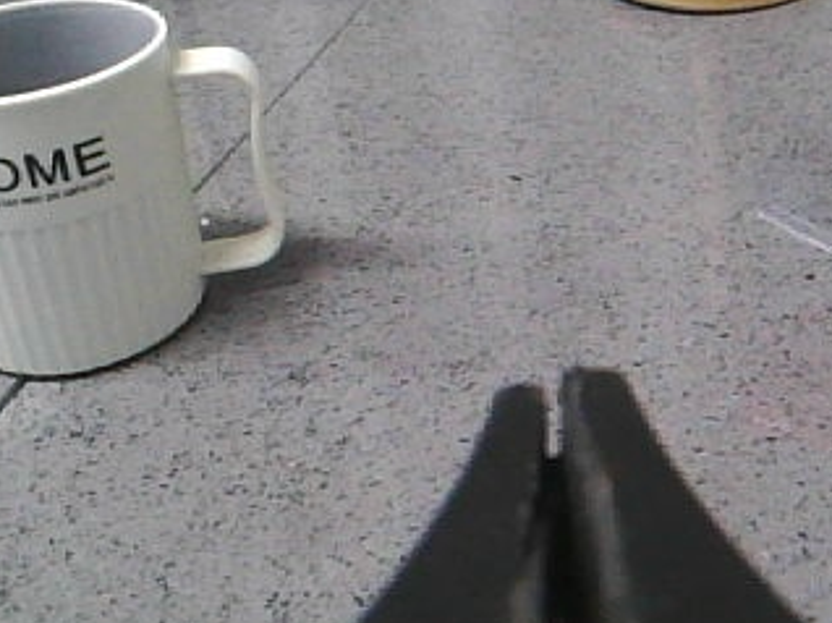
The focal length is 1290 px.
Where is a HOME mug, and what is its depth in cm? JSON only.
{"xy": [30, 111], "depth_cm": 35.2}
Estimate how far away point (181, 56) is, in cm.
39.8
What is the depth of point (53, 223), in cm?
36.9
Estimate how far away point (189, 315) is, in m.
0.419
